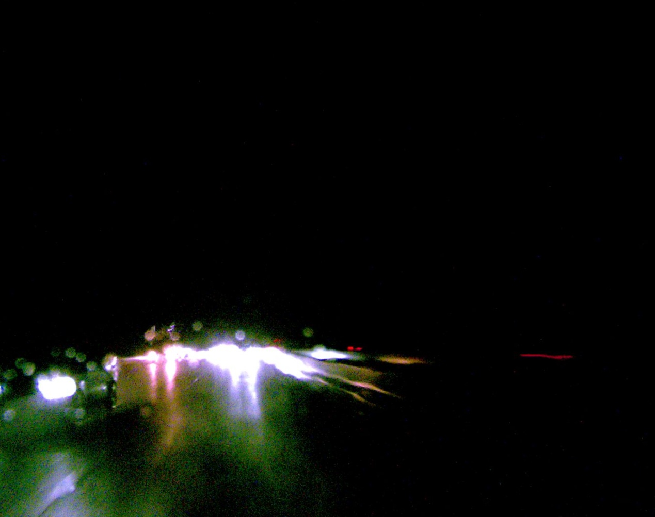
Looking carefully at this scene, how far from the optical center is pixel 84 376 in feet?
28.5

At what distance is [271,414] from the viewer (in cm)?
1036

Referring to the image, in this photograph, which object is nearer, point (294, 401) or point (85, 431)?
point (85, 431)

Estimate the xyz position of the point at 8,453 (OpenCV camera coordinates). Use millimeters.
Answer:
(-5229, 3148, 6556)

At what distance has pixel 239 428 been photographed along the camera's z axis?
28.8 ft

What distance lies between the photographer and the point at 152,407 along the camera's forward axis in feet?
38.5

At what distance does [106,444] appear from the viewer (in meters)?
7.14

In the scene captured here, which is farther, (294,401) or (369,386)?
(294,401)

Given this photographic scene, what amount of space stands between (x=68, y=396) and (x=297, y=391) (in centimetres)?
872

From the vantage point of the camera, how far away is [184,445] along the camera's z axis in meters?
7.05

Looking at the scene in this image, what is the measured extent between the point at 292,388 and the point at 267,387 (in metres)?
1.02

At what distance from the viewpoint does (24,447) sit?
6.99 m

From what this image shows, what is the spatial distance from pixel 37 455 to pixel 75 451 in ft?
1.89

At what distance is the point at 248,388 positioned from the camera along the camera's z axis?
16.7 meters

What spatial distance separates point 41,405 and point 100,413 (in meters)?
3.21

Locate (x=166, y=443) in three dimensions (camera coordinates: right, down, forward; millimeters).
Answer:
(-2645, 3065, 7241)

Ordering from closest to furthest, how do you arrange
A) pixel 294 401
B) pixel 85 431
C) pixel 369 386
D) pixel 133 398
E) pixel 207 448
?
pixel 207 448, pixel 85 431, pixel 369 386, pixel 294 401, pixel 133 398

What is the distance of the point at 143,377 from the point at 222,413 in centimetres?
1442

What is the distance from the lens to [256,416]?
33.1ft

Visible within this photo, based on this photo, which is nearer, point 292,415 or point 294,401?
point 292,415

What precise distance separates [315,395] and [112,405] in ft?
21.1

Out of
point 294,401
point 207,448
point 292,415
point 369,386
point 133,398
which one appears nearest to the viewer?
point 207,448

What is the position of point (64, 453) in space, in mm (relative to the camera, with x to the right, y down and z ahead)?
(-4091, 3009, 6442)
